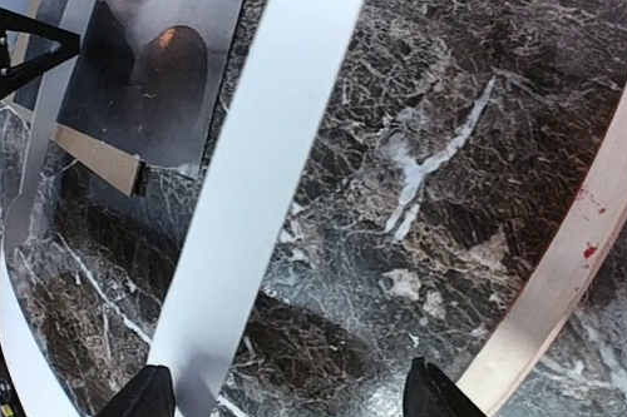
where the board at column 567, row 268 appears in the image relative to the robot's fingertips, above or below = above
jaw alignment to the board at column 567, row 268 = right by 8.2 cm / up by 1.6 cm
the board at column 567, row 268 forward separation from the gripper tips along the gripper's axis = 2.1 cm
